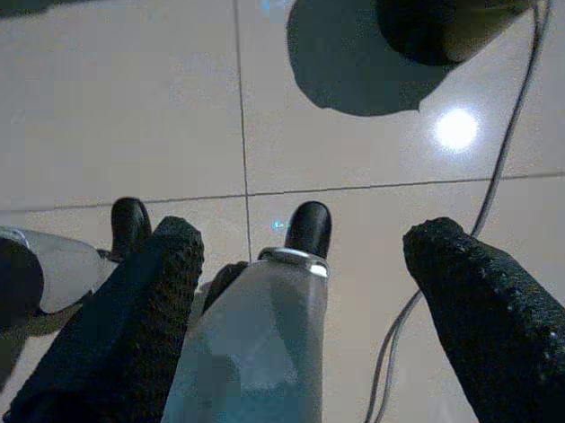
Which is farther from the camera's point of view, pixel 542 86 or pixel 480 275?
pixel 542 86

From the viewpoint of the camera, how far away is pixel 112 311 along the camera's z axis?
64 millimetres

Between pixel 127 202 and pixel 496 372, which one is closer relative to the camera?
pixel 496 372

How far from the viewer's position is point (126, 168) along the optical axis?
0.667 m

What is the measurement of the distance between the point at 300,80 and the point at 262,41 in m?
0.100

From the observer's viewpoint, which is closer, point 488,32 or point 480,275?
point 480,275

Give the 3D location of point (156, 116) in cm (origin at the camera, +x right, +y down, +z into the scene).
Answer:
(-23.6, -17.8, 66.4)

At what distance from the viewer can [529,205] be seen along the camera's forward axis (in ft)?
1.938

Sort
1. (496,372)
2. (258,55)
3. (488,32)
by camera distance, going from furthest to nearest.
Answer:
(258,55), (488,32), (496,372)

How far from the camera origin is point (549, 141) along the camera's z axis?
23.13 inches

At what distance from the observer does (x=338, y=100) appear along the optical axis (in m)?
0.623

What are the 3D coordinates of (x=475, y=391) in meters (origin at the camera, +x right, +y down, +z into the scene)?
(0.039, 0.036, 0.072)

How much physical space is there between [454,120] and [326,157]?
22.7 cm

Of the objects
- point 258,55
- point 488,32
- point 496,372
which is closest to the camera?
point 496,372

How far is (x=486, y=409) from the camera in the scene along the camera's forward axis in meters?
0.069

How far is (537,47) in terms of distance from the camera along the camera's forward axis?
589 mm

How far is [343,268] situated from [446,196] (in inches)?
8.42

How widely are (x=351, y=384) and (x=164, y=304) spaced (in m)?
0.627

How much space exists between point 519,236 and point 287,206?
0.391 meters

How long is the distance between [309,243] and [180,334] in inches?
20.69

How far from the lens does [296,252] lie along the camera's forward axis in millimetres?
362

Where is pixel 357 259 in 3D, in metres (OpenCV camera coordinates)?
(0.128, 0.083, 0.617)

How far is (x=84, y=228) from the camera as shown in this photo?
672 mm
